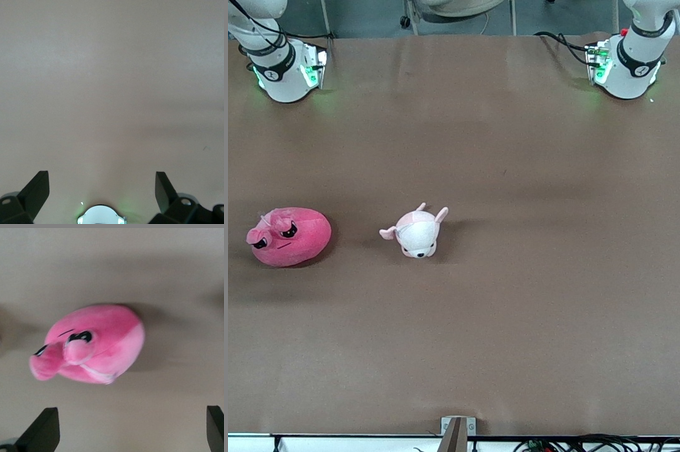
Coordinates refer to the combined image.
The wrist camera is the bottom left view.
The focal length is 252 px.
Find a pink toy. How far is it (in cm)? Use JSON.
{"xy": [93, 345], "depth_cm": 37.3}
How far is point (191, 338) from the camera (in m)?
0.512
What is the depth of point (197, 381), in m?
0.538
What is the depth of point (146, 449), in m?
0.621
